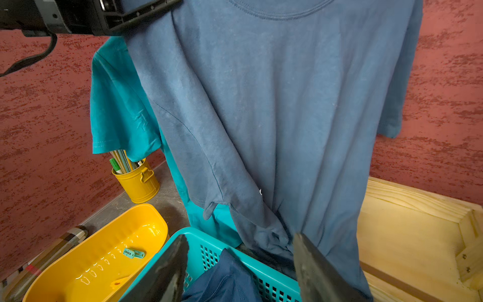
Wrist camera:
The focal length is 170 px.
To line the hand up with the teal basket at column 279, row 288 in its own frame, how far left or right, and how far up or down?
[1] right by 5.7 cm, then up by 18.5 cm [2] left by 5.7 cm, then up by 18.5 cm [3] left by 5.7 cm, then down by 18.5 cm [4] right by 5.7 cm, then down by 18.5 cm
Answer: [4] right by 5.7 cm, then down by 18.5 cm
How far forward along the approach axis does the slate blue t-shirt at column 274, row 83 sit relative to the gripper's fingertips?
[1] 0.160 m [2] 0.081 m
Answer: [1] 0.160 m
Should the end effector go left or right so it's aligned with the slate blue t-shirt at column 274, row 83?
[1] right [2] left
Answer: [1] right
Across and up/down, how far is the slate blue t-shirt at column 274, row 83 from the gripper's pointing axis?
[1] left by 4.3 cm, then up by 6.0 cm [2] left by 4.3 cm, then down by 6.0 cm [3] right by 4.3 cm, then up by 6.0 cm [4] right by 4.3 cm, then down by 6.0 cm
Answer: [3] right by 4.3 cm, then up by 6.0 cm
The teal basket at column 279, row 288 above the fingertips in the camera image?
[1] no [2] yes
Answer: [1] no
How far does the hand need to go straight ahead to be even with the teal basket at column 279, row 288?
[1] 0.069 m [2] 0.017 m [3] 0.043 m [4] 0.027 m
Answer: [1] 0.069 m
